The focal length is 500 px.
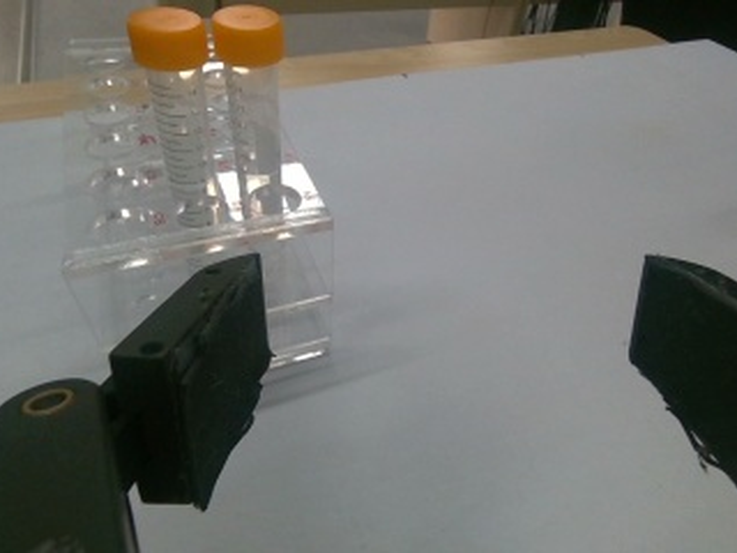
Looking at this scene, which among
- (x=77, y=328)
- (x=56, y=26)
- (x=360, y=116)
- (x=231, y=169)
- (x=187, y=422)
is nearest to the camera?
(x=187, y=422)

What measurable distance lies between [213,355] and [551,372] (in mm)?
176

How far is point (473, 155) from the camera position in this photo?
334mm

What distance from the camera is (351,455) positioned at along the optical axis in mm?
183

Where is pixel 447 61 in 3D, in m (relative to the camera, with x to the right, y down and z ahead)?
(0.079, -0.212, 0.487)

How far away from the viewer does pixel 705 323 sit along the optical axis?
0.076m

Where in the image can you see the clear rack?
(196,217)

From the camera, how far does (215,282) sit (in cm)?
8.4

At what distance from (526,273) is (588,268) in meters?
0.036

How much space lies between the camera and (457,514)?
0.557 ft

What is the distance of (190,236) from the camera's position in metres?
0.155

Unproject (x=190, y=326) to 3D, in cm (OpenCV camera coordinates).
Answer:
(-2.5, 0.7, 7.1)

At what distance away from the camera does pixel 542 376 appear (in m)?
0.212

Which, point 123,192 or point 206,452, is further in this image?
point 123,192

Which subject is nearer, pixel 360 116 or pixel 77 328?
pixel 77 328

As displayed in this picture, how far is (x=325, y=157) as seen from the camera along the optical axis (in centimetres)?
31.7

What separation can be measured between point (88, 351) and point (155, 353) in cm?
16.8

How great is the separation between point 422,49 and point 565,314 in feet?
1.194
